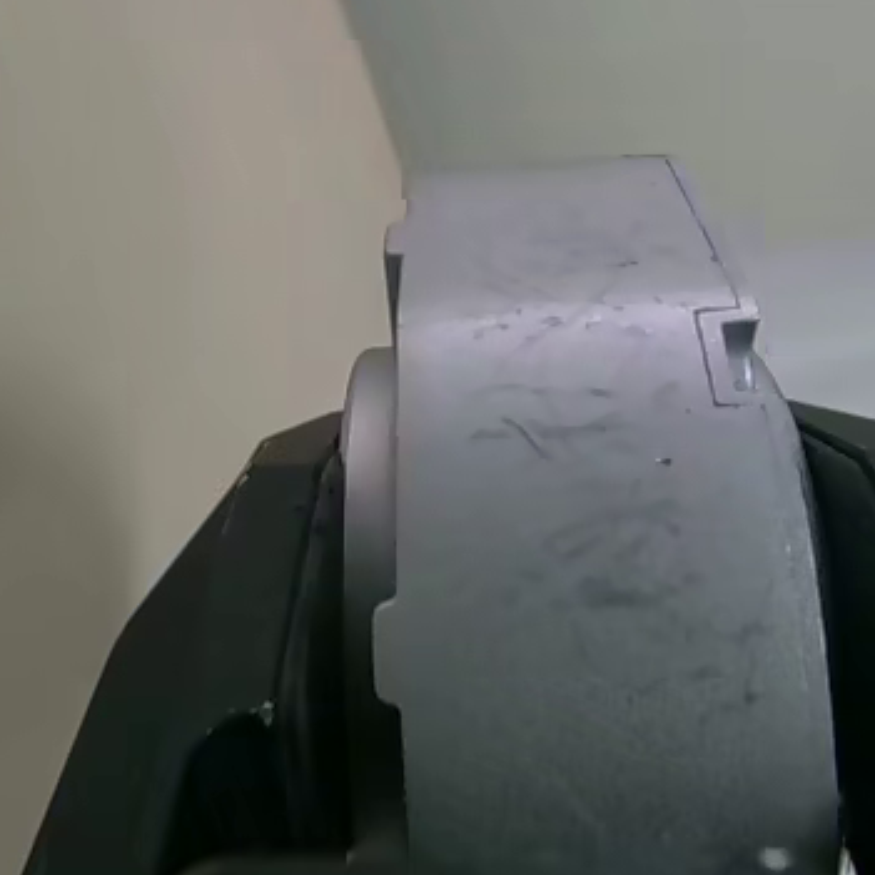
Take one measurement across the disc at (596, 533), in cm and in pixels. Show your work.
True size ≈ 2.9 cm
Edges: (398, 552), (810, 513)
Apparent size = √((810 − 398)² + (552 − 513)²) = 414 px
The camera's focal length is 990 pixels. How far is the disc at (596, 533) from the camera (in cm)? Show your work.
Depth = focal length × true size / apparent size = 990 × 2.9 / 414 = 6.9 cm
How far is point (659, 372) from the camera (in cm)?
7.5
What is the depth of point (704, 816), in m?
0.062
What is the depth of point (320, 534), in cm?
7.6
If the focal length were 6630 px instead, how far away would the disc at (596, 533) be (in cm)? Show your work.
Depth = focal length × true size / apparent size = 6630 × 2.9 / 414 = 46.4 cm
